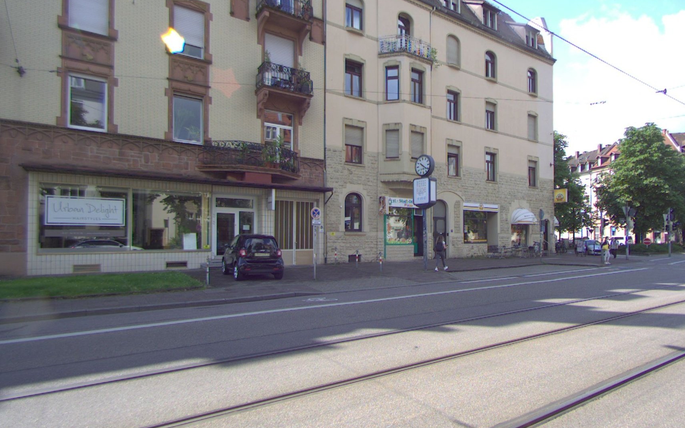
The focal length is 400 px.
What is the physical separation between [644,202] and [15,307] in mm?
49968

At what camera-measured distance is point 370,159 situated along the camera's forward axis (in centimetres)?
2170

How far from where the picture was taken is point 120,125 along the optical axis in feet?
51.1

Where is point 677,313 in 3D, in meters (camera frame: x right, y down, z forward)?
(6.37, 1.82, 7.15)

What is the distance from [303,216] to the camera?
781 inches

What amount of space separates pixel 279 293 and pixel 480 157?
2012cm

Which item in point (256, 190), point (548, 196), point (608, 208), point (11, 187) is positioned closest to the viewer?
point (11, 187)

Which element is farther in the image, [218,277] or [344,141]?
[344,141]

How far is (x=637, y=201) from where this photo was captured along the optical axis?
40309mm

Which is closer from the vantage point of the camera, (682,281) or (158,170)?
(682,281)

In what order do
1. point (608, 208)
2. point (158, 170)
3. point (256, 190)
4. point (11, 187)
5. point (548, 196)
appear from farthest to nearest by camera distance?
point (608, 208), point (548, 196), point (256, 190), point (158, 170), point (11, 187)

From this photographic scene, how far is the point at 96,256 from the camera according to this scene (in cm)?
1496

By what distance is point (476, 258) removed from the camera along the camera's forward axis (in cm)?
2255

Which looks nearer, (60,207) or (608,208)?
(60,207)

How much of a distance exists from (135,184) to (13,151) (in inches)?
145

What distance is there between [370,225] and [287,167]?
5.75 meters

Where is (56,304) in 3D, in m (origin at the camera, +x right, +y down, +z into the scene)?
(-6.21, 1.89, 8.87)

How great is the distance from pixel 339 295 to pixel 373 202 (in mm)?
11483

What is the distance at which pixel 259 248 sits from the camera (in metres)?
13.7

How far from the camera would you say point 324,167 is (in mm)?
20249

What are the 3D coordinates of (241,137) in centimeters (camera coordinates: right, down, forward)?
(-449, -326, 1804)

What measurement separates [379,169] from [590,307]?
48.7 ft

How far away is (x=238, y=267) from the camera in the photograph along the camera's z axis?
13335 millimetres
